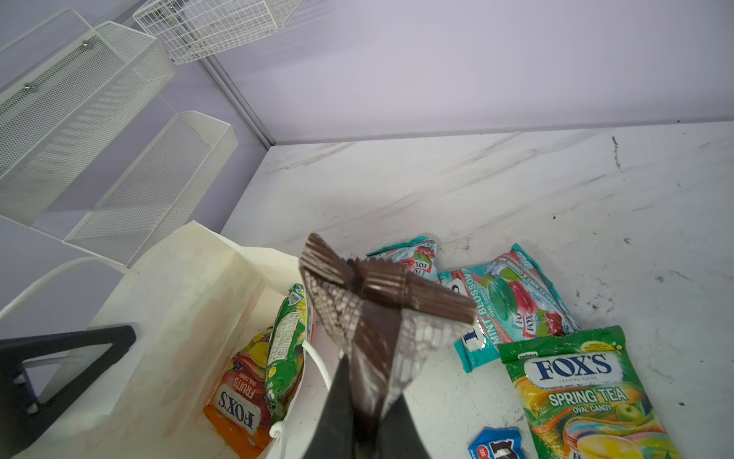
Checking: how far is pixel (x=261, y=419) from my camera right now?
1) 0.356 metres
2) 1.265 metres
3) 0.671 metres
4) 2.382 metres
1)
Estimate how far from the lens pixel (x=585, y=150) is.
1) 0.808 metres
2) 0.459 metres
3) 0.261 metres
2)
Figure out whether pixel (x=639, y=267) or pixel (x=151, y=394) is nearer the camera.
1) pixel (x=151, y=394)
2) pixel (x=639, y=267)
1)
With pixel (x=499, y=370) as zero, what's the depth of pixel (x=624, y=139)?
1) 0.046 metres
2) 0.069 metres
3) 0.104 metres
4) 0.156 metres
3)
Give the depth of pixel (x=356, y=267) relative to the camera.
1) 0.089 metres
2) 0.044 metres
1)
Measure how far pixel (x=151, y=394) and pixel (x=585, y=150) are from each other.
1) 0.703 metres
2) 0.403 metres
1)
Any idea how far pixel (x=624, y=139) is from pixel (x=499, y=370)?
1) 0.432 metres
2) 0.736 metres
1)
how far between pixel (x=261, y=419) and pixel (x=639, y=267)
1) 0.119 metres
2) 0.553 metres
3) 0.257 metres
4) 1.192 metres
2)
